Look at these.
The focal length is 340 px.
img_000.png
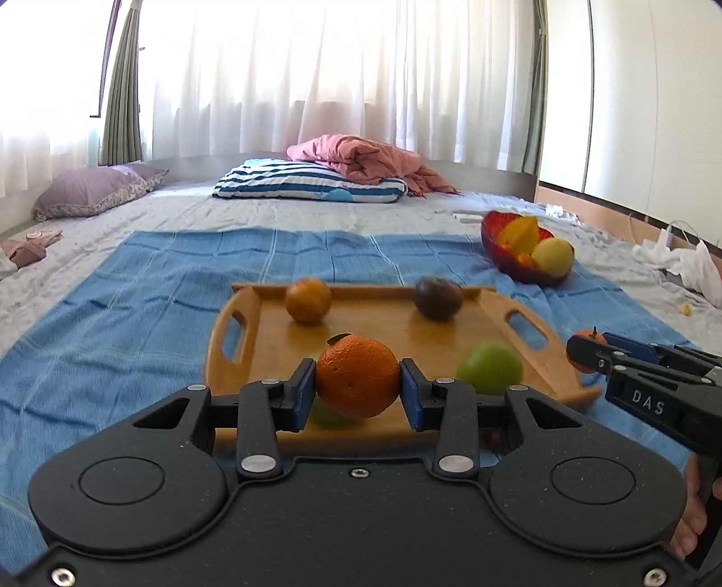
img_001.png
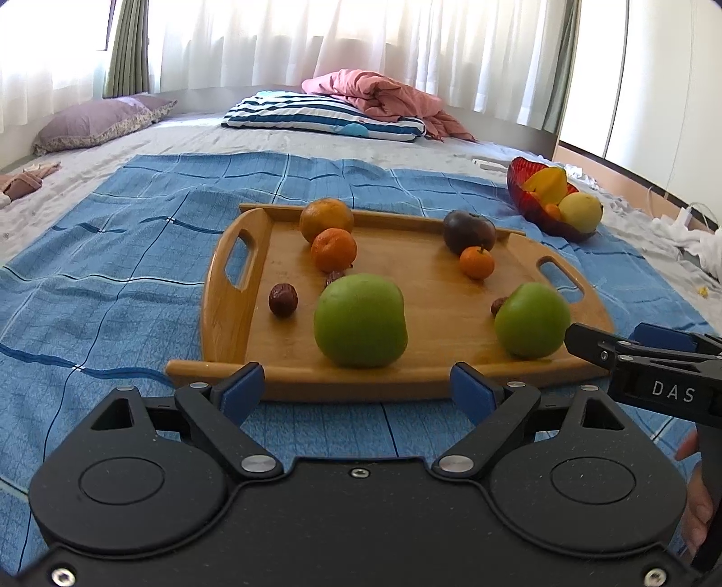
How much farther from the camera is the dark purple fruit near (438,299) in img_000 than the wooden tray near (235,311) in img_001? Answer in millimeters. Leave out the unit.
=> 173
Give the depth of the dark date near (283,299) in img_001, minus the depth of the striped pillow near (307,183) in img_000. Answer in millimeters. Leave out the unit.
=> -892
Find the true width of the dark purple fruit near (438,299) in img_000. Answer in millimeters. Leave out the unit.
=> 62
